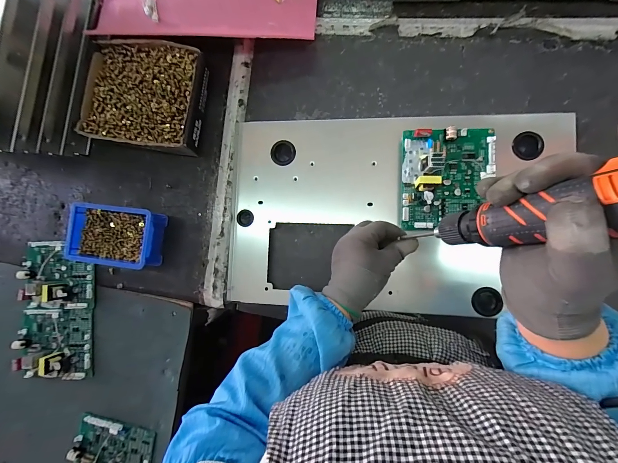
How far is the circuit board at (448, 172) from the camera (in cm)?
40.8
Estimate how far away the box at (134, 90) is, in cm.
50.4
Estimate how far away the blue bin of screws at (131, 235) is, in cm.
50.0
